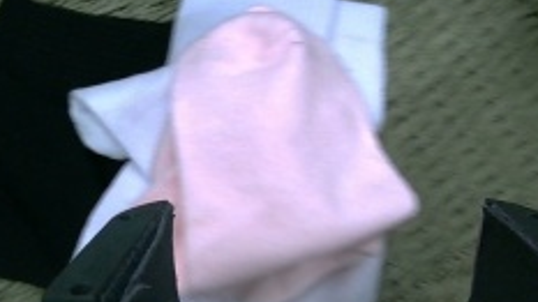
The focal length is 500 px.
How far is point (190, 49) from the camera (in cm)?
18.8
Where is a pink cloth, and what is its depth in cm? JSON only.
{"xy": [278, 178], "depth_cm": 16.8}
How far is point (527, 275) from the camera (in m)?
0.083
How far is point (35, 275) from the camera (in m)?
0.197
